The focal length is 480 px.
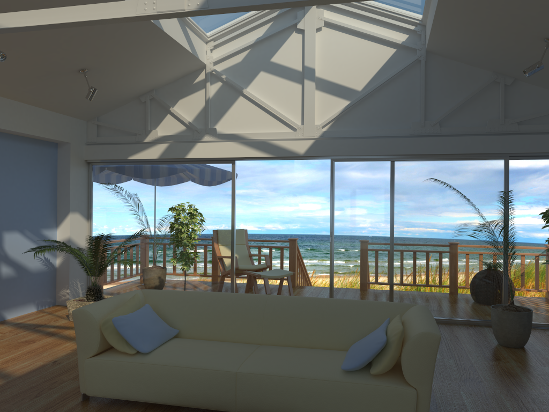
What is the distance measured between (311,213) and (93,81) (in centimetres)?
782

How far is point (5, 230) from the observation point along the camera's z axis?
5595mm

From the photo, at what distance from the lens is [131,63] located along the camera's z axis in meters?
5.58

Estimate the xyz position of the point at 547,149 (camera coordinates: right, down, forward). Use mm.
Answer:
(3063, -636, 5342)

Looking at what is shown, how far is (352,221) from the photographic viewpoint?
591 cm

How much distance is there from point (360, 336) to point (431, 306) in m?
2.61

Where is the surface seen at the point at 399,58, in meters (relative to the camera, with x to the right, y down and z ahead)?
(1.52, -1.80, 5.82)

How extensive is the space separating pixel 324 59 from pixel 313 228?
706 centimetres

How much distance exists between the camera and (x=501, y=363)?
4187mm

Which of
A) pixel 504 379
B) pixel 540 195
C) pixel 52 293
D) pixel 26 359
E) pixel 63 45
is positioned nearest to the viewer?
pixel 504 379

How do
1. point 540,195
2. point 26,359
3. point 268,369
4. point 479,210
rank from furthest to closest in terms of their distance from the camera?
point 540,195 → point 479,210 → point 26,359 → point 268,369

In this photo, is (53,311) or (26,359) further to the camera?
(53,311)

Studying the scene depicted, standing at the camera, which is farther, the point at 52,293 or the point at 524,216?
the point at 52,293

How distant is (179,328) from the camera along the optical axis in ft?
12.3

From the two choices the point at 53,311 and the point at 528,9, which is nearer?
the point at 528,9

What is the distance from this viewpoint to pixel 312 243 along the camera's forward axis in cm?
1264

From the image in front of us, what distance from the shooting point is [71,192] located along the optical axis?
254 inches

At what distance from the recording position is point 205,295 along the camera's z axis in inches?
152

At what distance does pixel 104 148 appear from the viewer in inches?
261

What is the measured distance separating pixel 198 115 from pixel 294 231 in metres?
6.73

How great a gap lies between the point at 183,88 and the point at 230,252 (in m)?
2.33

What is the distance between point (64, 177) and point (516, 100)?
578cm

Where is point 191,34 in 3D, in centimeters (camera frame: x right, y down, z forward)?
(-103, -211, 585)
